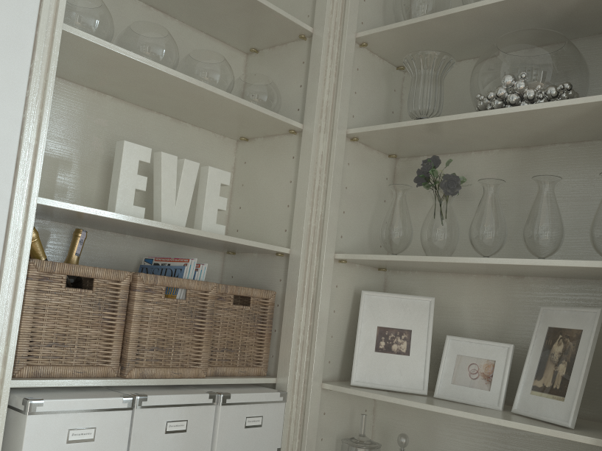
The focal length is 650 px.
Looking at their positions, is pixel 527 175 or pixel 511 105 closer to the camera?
pixel 511 105

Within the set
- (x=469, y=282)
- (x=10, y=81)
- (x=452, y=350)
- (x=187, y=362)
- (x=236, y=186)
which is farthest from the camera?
(x=236, y=186)

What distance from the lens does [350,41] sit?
2152 millimetres

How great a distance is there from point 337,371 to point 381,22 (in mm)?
1218

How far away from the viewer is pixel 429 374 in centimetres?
217

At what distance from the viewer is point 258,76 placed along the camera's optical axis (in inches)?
82.2

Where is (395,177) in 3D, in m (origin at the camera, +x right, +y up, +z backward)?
(0.34, 0.17, -2.39)

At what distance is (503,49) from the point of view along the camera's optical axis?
6.03 feet

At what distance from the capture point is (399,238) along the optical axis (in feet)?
6.92

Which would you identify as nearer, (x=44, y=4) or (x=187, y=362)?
(x=44, y=4)

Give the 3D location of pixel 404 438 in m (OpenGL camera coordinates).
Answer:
(0.33, -0.67, -2.06)

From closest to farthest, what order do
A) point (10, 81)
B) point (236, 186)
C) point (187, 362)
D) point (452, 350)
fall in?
point (10, 81), point (187, 362), point (452, 350), point (236, 186)

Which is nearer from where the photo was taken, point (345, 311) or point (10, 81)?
point (10, 81)

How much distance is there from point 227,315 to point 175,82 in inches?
27.2

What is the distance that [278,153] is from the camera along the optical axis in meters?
2.21

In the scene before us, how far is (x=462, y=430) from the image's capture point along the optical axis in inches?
81.2

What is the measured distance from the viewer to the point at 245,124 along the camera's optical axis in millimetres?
2139

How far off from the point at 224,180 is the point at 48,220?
0.52 metres

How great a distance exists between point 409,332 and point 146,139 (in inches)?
40.5

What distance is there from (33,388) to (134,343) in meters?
0.26

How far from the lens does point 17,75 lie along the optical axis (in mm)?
1365

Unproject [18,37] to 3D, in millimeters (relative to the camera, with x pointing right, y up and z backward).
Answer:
(-598, 397, -1368)

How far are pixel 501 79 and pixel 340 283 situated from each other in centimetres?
79
